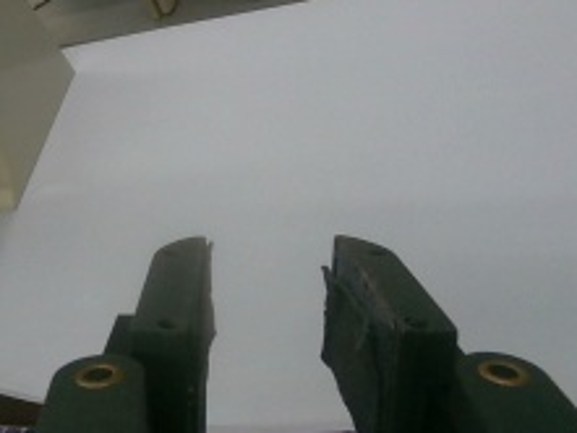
So how far is pixel 366,408 from pixel 223,6 in cm? roughly 178.5 cm
Which of pixel 35,53 and pixel 523,97 is the camera farther from? The more distant is pixel 35,53.
Which sits in front relative to the camera, pixel 392,280 or pixel 272,139? Pixel 392,280 is the nearer one.
How far does pixel 366,408 lie from the point of view of this shot in cm? About 8.4 cm.
So how far away from us is pixel 515,129 in this picture in cm? Approximately 28.1 cm.
Pixel 223,6 is how far from the camera in cm? It's 172.9 cm away.
